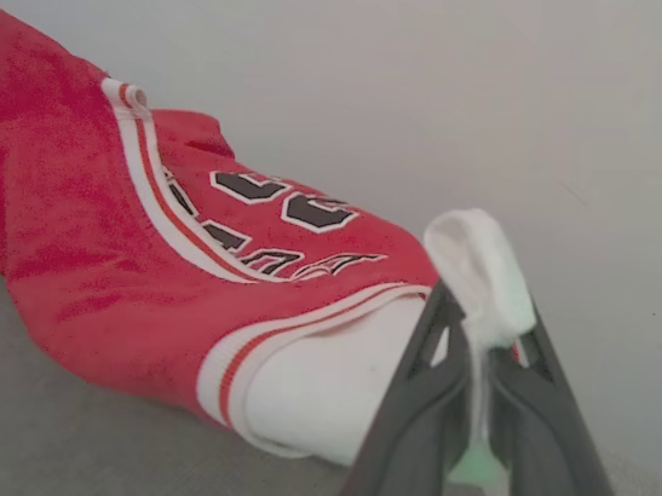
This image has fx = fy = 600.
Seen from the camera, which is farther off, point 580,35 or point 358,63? point 358,63
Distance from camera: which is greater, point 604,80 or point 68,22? point 68,22
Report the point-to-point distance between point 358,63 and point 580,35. approx. 16.9 centimeters
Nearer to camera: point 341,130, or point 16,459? point 16,459
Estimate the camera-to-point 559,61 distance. approx. 33.5 centimeters
